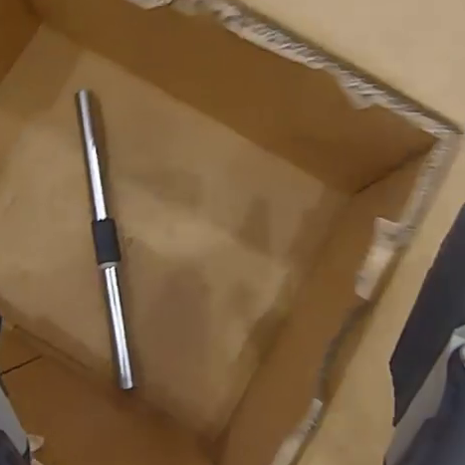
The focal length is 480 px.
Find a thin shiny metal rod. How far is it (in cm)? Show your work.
Pixel: (104, 228)
Edge pixels: (82, 89), (128, 389)
Size in pixels = √((128 − 82)² + (389 − 89)²) = 304 px
True size ≈ 22.0 cm
Depth = focal length × true size / size in pixels = 480 × 22.0 / 304 = 34.7 cm
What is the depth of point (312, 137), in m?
0.311
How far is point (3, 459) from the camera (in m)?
0.069
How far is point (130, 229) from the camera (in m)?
0.361
